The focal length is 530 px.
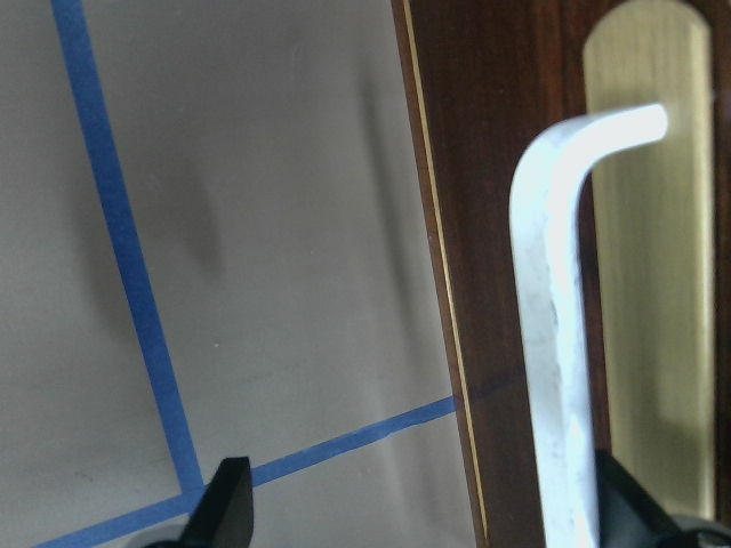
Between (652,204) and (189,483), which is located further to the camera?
(189,483)

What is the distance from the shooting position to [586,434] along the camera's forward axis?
0.433ft

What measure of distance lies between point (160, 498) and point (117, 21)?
211 millimetres

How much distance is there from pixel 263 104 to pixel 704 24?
17.2 cm

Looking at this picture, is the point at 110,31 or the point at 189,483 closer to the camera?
the point at 110,31

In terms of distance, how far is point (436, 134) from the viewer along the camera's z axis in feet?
0.825

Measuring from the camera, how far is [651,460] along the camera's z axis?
0.158 meters

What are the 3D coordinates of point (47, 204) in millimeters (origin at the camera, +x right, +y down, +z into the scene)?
(-130, -27, 211)

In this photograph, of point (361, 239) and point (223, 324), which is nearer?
point (223, 324)

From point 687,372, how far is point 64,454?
9.56 inches

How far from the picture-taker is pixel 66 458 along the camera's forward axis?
9.20 inches

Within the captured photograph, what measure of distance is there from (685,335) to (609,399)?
37 mm

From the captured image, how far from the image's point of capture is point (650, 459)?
0.158 m

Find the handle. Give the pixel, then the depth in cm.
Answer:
(560,321), 13.1 cm

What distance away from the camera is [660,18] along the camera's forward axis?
0.423ft

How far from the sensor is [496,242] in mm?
232

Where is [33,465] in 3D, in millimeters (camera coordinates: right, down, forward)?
(-147, 83, 229)

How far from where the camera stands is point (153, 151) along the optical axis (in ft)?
0.732
